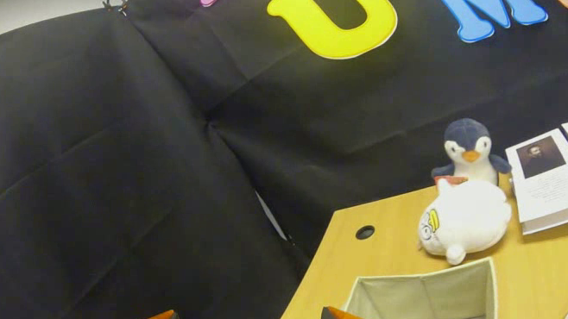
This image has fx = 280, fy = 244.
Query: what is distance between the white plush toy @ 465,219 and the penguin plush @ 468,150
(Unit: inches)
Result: 6.4 inches
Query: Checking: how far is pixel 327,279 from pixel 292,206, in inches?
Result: 19.6 inches
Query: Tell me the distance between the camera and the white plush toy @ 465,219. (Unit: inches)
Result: 16.7 inches
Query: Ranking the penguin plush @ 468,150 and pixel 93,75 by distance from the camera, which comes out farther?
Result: pixel 93,75
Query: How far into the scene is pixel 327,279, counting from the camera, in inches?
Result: 25.2 inches
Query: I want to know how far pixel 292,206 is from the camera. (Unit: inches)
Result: 44.0 inches
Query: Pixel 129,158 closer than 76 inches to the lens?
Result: yes
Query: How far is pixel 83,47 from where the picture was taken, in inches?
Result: 31.0 inches
